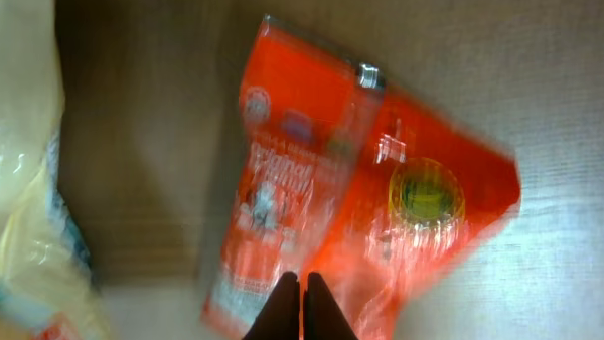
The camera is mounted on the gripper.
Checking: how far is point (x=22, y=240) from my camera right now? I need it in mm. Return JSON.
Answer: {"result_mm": 159}
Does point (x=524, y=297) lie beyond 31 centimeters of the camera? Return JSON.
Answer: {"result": false}
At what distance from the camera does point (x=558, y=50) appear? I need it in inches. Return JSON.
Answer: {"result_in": 4.9}
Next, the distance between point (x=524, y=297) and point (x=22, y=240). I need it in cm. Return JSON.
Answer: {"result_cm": 25.6}
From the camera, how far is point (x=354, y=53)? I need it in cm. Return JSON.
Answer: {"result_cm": 13.6}
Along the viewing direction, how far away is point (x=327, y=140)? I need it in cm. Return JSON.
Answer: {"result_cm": 13.8}
